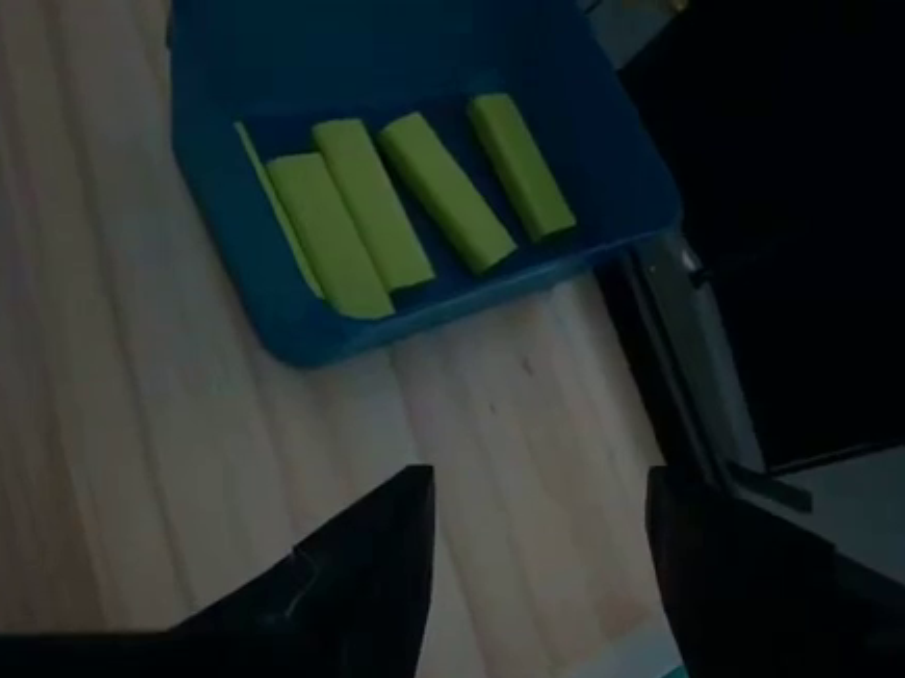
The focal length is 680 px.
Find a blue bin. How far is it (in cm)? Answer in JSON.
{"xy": [294, 63], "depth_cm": 25.2}
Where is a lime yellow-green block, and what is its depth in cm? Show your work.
Pixel: (433, 175)
Opposite edges: (394, 123), (498, 261)
Size in the image = sqrt((498 - 394)^2 + (261 - 123)^2) = 173 px
Real size: about 7.5 cm
Distance = focal length * real size / size in the image = 680 * 7.5 / 173 = 29.5 cm
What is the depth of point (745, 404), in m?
1.60
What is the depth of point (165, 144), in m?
0.25
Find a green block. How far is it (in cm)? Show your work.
Pixel: (344, 144)
Opposite edges: (333, 121), (412, 284)
Size in the image = sqrt((412 - 333)^2 + (284 - 121)^2) = 181 px
Real size: about 7.5 cm
Distance = focal length * real size / size in the image = 680 * 7.5 / 181 = 28.2 cm
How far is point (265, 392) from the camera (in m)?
0.24
